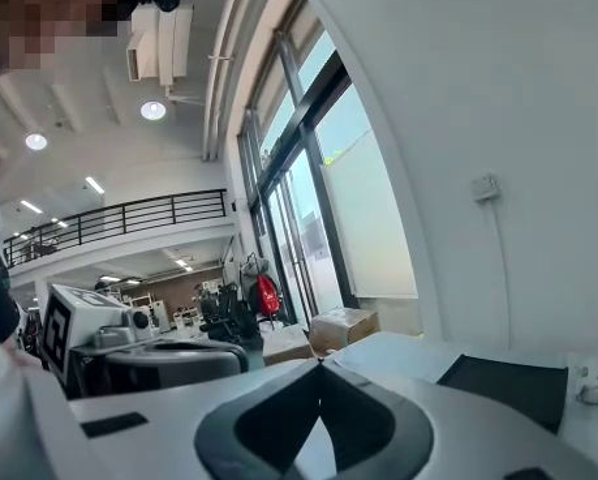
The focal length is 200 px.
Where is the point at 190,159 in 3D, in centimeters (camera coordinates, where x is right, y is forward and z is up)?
(-281.9, 480.6, 211.4)

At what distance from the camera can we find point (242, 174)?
4594 mm

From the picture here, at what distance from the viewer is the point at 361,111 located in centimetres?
142.4

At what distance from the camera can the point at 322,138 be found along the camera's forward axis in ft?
6.338

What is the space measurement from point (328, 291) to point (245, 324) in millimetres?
1733

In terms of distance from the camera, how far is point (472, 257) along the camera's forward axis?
57.3cm

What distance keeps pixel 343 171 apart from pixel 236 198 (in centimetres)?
328.0

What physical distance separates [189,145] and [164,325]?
15.183 feet

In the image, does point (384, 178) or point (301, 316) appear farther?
point (301, 316)

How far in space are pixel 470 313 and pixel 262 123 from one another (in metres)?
4.341

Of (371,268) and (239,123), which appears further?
(239,123)

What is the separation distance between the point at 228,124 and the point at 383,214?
4.408 meters

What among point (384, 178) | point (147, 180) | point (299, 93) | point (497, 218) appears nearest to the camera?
point (497, 218)

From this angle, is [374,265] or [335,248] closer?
[374,265]

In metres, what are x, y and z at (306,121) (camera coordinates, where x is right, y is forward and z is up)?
(0.059, 1.967, 1.249)

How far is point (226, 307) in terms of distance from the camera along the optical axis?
3.280 metres

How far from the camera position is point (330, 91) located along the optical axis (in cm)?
158.0

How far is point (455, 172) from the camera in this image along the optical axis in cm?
60.4

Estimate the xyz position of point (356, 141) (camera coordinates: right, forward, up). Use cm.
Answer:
(45.1, 151.9, 82.1)

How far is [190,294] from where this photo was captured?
463.6cm

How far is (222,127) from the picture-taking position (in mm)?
4450

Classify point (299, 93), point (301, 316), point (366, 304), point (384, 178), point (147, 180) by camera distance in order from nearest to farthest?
point (384, 178)
point (366, 304)
point (299, 93)
point (301, 316)
point (147, 180)

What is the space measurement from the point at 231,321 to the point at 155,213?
3.457 metres
